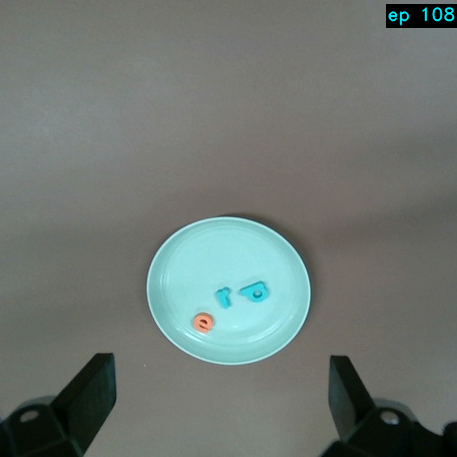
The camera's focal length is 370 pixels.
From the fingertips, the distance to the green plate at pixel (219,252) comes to 0.290 meters.
